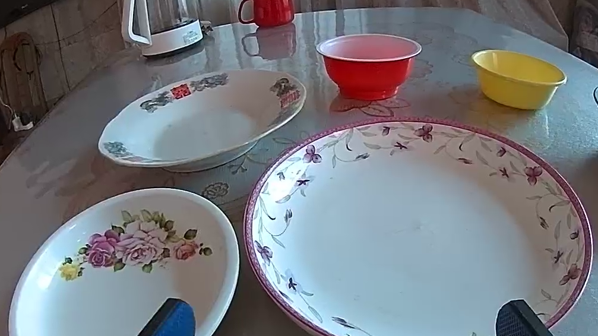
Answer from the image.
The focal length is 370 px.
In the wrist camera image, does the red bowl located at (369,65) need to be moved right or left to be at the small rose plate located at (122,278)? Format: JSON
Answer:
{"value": "left"}
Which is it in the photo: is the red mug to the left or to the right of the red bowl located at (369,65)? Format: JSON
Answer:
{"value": "left"}
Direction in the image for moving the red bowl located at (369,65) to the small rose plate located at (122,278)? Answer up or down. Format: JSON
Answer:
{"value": "down"}
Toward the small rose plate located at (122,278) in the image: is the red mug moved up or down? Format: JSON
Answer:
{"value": "down"}
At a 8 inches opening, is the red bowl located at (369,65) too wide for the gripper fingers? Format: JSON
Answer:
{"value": false}
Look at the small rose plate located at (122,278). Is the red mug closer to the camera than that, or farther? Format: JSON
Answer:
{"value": "farther"}
